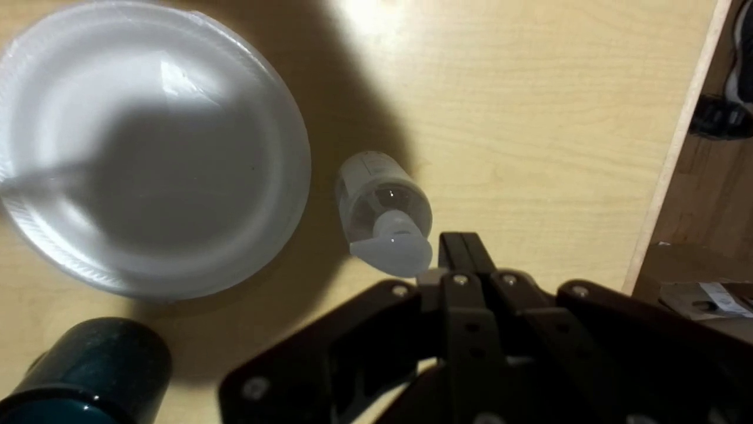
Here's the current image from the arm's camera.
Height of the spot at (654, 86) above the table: 0.0 centimeters
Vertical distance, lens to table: 34.5 centimeters
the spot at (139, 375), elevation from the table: 6.0 centimeters
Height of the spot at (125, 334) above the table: 2.2 centimeters
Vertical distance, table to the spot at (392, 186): 9.8 centimeters
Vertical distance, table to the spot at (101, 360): 5.9 centimeters
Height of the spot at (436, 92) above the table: 0.0 centimeters
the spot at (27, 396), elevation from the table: 9.4 centimeters
